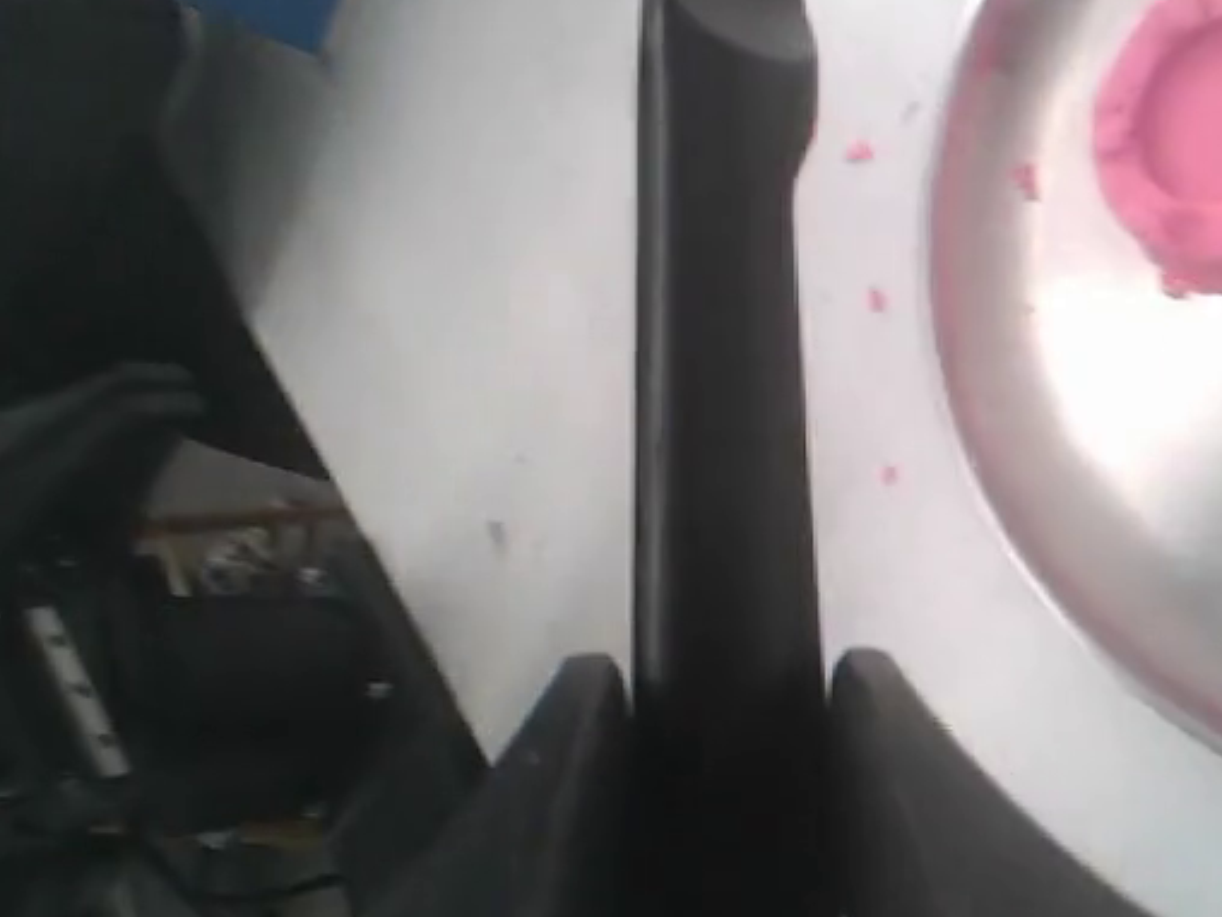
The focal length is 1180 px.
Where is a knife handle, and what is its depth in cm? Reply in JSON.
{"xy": [718, 448], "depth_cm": 11.9}
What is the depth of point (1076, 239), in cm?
31.7
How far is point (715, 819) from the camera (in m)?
0.108
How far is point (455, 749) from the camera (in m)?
0.492
